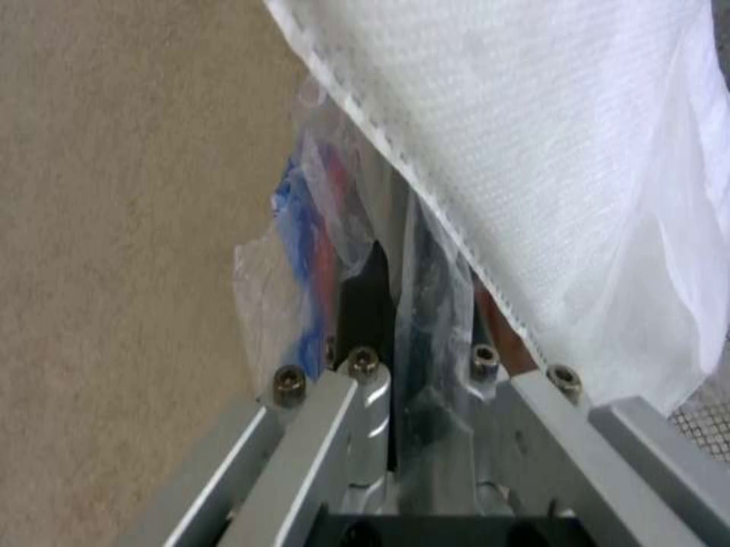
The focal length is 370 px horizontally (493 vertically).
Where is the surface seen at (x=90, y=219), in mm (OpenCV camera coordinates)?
(-303, -43, 404)

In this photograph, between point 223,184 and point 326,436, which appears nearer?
point 326,436

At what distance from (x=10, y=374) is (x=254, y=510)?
0.476 metres

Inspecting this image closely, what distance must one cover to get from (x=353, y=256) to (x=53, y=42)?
47.3cm

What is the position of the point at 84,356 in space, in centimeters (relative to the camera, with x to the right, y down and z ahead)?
(-30.5, 7.0, 39.6)

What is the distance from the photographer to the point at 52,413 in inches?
15.19

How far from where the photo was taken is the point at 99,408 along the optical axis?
397 mm

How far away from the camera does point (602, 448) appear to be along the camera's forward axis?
67 mm

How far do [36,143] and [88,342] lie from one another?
0.170 m

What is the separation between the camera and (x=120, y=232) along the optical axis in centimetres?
41.0

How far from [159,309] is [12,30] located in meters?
0.270

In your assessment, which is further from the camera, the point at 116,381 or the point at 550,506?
the point at 116,381

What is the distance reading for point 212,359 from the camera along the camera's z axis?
0.427 m

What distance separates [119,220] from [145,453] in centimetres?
19.7

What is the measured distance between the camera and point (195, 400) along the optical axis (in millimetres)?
420

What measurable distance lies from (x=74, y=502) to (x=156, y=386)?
0.117 m

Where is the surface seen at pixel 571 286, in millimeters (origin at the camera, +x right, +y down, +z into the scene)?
(69, 4, 123)

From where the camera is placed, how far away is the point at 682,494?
2.45 inches

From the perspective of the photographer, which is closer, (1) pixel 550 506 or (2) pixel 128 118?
(1) pixel 550 506

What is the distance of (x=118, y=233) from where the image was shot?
1.343ft

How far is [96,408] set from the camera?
0.396 m
